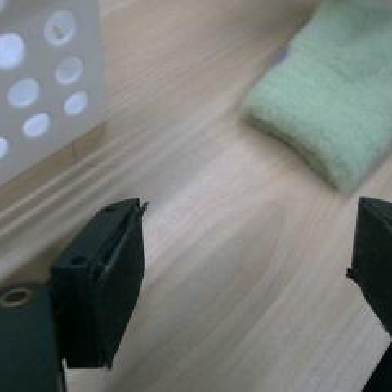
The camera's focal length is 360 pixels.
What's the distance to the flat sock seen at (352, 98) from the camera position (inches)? 6 inches.
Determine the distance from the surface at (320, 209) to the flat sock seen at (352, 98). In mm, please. 52 millimetres.
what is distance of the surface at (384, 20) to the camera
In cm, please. 17 centimetres.
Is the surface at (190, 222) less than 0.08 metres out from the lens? No.
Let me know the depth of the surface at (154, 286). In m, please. 0.12 metres.
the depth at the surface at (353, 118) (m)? 0.15 metres.
